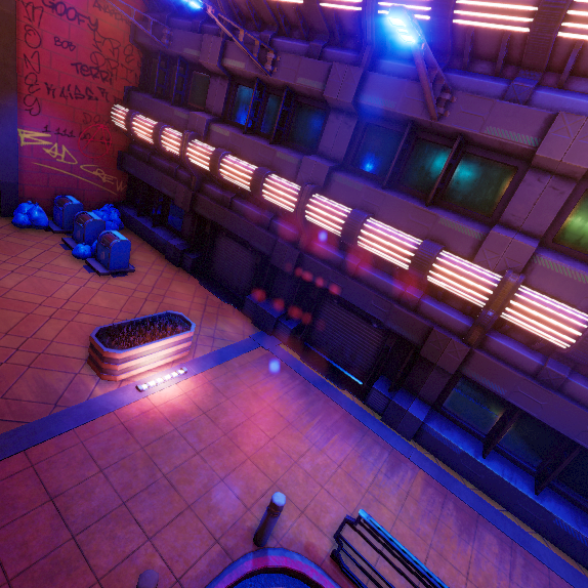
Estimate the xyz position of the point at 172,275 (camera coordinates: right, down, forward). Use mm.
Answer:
(-4479, -709, 12249)

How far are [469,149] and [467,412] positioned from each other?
6.33 metres

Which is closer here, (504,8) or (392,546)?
(392,546)

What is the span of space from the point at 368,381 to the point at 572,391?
4574mm

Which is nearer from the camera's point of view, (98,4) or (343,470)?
(343,470)

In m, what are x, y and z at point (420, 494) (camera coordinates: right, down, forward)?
(2.75, 4.34, 7.07)

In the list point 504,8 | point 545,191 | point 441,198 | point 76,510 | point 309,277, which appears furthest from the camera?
point 309,277

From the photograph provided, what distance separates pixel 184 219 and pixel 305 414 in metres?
8.94

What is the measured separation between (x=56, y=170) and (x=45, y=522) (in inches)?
494

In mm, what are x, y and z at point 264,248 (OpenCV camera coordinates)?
(-908, -1441, 10330)

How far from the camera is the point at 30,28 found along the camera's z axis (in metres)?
10.3

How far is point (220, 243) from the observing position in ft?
40.3

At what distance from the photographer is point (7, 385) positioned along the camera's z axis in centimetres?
634

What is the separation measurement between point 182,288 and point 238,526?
7.97 metres

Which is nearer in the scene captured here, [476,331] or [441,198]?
[476,331]

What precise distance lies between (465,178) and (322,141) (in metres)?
3.89

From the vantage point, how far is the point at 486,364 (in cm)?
716

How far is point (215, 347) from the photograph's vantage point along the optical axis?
9282 mm

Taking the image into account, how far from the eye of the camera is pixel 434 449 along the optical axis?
816cm

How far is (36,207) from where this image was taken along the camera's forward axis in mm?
11869

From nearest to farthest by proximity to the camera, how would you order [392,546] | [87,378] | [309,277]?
1. [392,546]
2. [87,378]
3. [309,277]

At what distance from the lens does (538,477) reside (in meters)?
7.33

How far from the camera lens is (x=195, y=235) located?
40.9 ft
